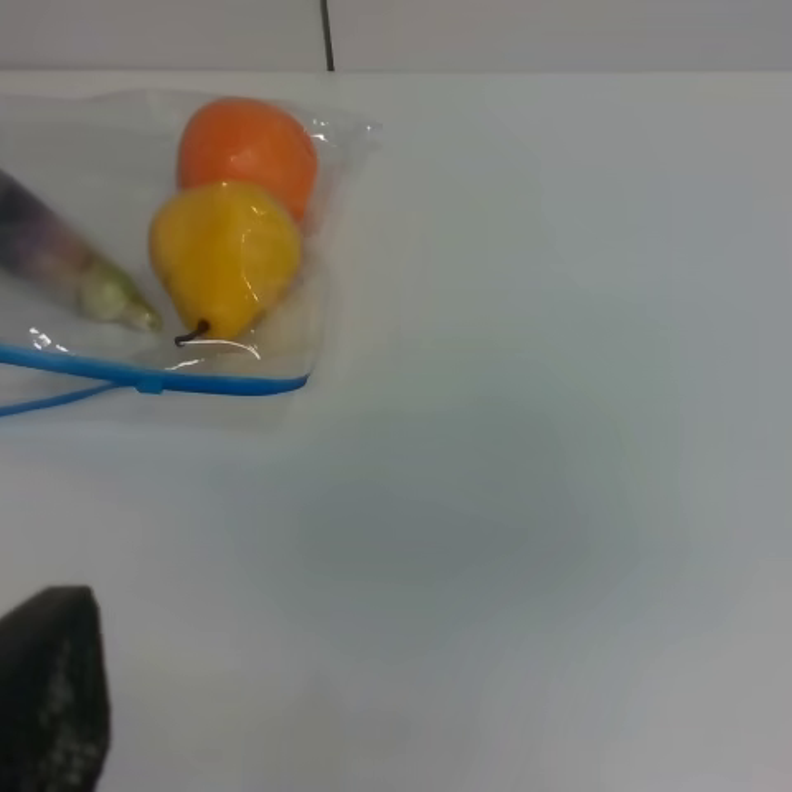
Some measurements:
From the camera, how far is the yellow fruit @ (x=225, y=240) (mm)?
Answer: 475 millimeters
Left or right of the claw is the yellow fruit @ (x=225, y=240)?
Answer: left
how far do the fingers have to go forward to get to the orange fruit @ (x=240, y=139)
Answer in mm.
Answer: 430 millimeters
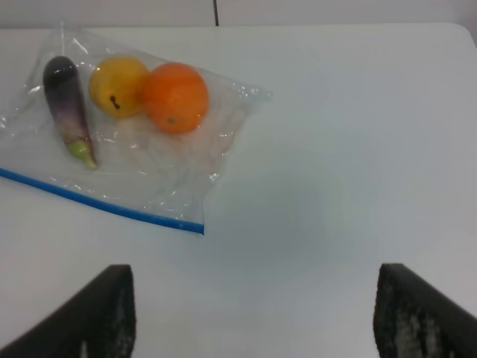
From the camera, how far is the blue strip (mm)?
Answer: 460 millimeters
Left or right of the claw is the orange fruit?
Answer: left
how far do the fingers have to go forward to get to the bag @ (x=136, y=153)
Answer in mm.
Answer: 396 millimeters
